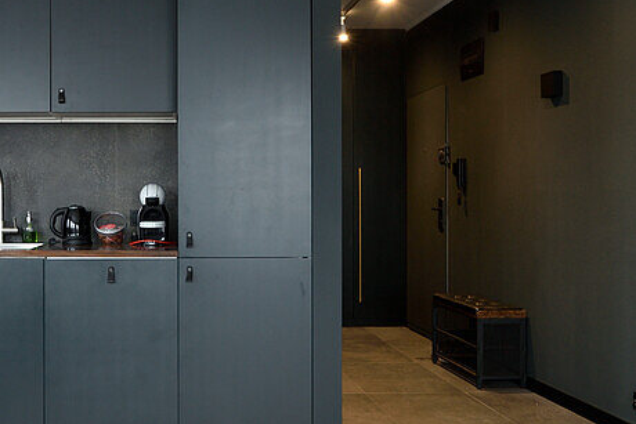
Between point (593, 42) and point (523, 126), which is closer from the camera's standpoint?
point (593, 42)

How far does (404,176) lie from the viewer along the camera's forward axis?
26.0 ft

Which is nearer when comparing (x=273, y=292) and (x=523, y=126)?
(x=273, y=292)

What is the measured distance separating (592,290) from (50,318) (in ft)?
9.44

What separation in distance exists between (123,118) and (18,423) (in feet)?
5.29

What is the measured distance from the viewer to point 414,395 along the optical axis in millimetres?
5125

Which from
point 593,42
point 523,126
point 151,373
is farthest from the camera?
point 523,126

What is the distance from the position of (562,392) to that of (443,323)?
134cm

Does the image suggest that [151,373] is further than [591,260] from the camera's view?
No

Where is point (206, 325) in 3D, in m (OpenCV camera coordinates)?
(-0.53, 0.53, 3.83)

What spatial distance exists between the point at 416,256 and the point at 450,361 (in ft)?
5.61

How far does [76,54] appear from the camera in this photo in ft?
13.0

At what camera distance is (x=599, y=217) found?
4.62 metres

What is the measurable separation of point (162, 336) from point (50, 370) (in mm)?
555

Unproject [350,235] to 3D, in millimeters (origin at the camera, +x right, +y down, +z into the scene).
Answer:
(277, 218, 7819)

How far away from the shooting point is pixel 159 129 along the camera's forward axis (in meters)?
4.51

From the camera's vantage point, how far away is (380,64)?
791 centimetres

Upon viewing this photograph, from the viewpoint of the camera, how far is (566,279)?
4.99m

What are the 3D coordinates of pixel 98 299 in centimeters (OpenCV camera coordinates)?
(-104, 41, 379)

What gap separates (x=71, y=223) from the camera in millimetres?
4191

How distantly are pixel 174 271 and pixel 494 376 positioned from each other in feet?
8.26

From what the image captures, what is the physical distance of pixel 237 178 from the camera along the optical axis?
385cm

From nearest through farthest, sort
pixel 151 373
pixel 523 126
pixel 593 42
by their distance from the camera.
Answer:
pixel 151 373 → pixel 593 42 → pixel 523 126
